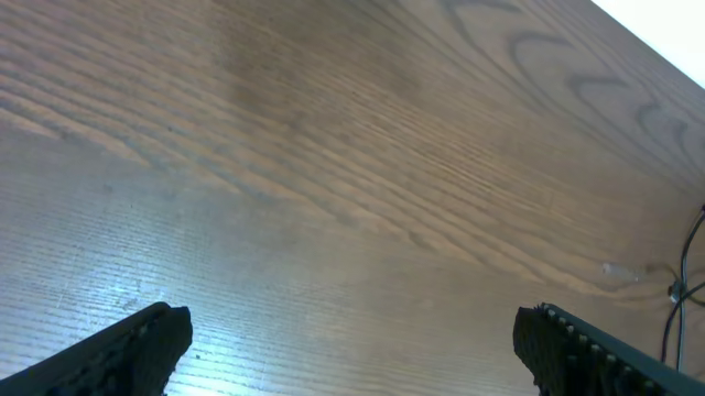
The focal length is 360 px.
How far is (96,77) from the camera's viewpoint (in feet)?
0.855

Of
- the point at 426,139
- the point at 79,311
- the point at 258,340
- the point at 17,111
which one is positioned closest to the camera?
the point at 17,111

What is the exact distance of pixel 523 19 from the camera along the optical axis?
40.1cm

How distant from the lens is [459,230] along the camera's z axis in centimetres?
39.1

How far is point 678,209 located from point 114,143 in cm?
72.4

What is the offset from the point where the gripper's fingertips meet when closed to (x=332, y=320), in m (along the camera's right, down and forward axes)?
(-0.021, 0.084, 0.249)

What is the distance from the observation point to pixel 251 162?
306mm

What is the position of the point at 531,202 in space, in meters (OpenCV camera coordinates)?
(0.211, 0.005, 0.426)

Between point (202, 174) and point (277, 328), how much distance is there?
15.2 centimetres

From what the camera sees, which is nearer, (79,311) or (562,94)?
(79,311)

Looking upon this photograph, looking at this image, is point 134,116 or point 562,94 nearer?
point 134,116

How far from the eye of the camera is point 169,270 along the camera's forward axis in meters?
0.288

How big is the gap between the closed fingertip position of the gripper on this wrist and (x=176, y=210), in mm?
240

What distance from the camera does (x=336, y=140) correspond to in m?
0.332

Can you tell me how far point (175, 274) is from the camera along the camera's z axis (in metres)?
0.290

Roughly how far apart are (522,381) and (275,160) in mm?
405

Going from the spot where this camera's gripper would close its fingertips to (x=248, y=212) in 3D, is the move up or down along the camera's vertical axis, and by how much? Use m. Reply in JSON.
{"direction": "up", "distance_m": 0.021}

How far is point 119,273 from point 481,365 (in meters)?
0.386

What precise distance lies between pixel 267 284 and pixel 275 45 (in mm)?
208

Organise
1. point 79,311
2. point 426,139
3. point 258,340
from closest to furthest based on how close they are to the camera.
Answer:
point 79,311, point 258,340, point 426,139

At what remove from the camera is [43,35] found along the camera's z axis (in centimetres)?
24.8

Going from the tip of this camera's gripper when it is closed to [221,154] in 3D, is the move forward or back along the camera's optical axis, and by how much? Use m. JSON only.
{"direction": "forward", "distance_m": 0.201}

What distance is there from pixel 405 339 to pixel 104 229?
0.294m

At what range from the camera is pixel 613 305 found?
497 mm

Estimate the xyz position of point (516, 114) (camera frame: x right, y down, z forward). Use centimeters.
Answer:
(18.4, -9.6, 40.7)

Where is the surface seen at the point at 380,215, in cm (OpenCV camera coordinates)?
(2.5, 1.6, 35.4)

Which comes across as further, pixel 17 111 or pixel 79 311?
pixel 79 311
